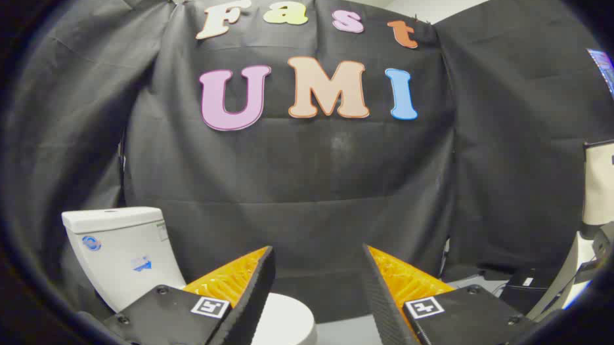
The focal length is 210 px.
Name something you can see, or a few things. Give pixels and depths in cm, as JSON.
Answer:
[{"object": "toilet", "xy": [162, 277], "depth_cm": 39.8}]

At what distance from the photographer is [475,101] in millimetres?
756

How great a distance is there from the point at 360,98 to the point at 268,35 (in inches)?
20.81

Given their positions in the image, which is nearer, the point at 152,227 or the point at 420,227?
the point at 152,227

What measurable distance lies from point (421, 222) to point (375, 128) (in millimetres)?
493

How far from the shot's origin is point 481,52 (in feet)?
2.174

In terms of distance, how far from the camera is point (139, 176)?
66.7 centimetres

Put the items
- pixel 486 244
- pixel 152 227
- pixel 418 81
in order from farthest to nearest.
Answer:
1. pixel 418 81
2. pixel 486 244
3. pixel 152 227

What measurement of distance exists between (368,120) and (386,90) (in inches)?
8.05

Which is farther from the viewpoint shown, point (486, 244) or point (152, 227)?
point (486, 244)

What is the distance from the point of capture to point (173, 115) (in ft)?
2.360

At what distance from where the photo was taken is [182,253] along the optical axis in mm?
687

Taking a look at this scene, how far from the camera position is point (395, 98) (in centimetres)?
83.1

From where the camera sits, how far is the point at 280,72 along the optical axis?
762 mm

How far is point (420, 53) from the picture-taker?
0.891 metres

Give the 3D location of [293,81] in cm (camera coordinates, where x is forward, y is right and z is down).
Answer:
(76.8, -6.0, -40.4)

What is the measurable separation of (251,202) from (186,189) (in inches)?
10.18

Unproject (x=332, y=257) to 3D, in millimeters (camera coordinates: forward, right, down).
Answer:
(759, 92, 373)
